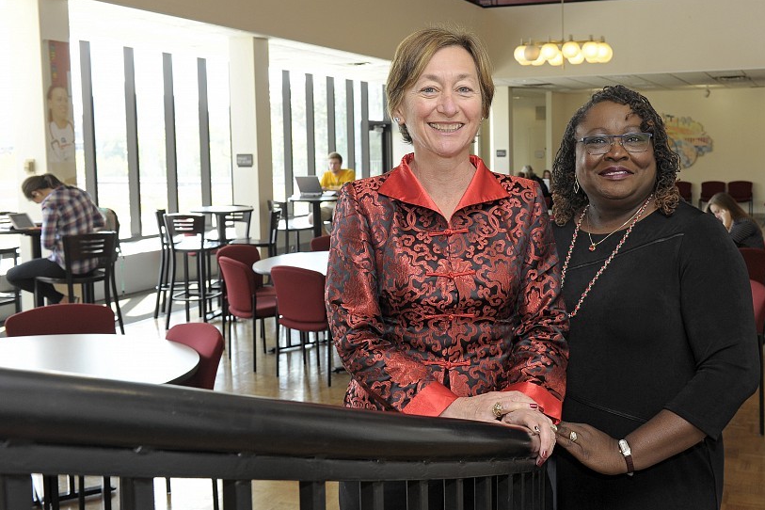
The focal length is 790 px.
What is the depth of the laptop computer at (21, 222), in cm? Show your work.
Endpoints: (6, 214), (36, 226)
Physical size ≈ 30.9 cm
Apparent size = √((36 - 6)² + (226 - 214)²) = 32 px
Depth = focal length · physical size / apparent size = 790 · 30.9 / 32 = 762.8 cm
